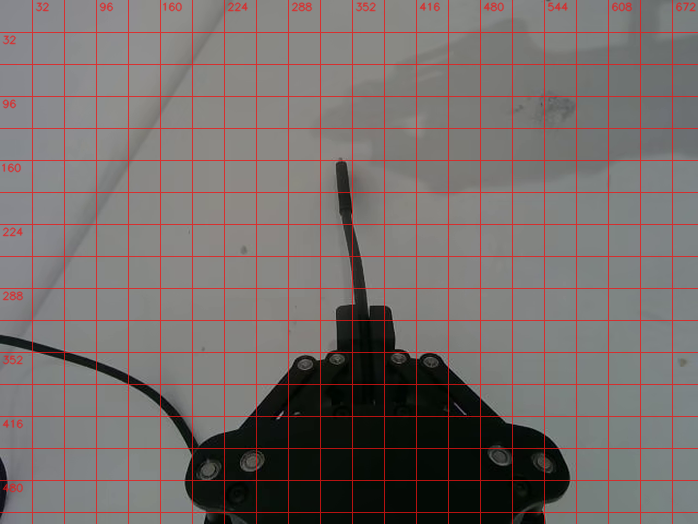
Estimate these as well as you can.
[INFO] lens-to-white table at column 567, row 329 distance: 15.7 centimetres
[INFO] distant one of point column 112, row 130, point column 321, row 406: point column 112, row 130
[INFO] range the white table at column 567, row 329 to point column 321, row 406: 9.5 centimetres
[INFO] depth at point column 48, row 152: 32.4 centimetres
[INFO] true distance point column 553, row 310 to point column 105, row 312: 27.6 centimetres
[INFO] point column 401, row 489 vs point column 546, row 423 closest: point column 401, row 489
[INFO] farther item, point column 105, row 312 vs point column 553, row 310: point column 105, row 312
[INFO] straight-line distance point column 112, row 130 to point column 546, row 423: 37.5 centimetres
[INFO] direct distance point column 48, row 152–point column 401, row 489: 35.9 centimetres
